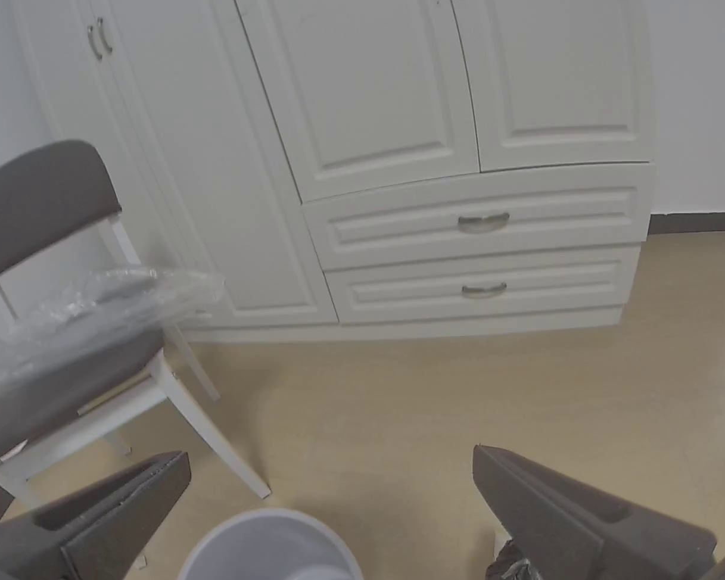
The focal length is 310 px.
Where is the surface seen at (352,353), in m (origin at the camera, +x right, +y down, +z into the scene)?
(-0.026, 0.185, 0.895)

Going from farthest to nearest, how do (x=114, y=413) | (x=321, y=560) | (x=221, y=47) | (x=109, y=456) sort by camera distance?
(x=109, y=456) → (x=221, y=47) → (x=321, y=560) → (x=114, y=413)

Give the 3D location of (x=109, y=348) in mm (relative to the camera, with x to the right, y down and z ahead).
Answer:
(-336, 77, 328)

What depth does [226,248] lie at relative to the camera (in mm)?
807

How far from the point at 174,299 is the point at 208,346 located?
780 mm

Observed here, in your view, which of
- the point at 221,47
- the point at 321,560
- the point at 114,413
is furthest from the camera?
the point at 221,47

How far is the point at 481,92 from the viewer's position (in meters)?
0.514

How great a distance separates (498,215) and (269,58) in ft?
1.876

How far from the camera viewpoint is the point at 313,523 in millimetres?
300

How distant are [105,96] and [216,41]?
391 mm

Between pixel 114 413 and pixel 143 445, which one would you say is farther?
pixel 143 445

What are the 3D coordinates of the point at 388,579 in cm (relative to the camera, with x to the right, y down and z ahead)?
(5.6, 47.3, 39.0)

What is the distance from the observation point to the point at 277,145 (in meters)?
0.630

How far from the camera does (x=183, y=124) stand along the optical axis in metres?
0.620

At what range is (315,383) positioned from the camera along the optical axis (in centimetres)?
81.8

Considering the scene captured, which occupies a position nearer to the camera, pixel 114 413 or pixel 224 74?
pixel 114 413

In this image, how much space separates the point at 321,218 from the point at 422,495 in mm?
621

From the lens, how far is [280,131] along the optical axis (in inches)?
24.11

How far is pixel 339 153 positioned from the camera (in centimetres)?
62.4

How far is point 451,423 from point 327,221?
0.534 metres

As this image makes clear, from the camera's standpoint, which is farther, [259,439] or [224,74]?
[259,439]

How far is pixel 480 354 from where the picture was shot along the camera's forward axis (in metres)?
0.783

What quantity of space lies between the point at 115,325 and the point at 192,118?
54.8 centimetres
